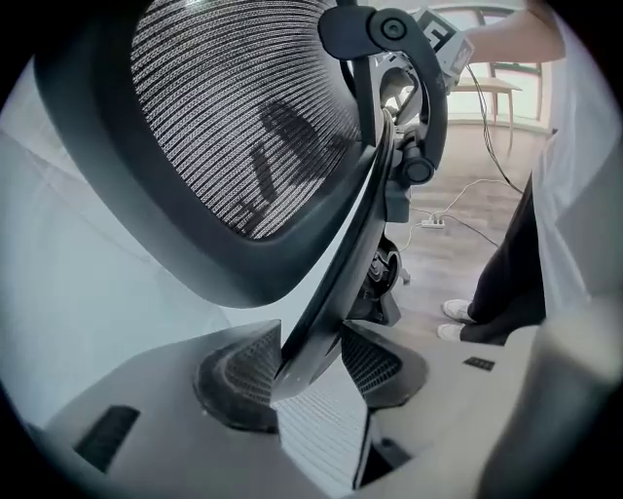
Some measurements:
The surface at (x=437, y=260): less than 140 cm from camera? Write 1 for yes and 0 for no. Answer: 1
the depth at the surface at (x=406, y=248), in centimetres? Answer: Close to 104.5 cm.
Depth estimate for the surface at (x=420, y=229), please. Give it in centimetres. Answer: I'd say 104.0 cm.
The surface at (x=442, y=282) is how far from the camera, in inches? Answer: Estimated at 30.6 in.
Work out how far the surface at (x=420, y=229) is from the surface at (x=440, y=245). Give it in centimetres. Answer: It comes to 21.3 cm.
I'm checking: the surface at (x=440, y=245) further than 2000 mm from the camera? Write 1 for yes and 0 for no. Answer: 0
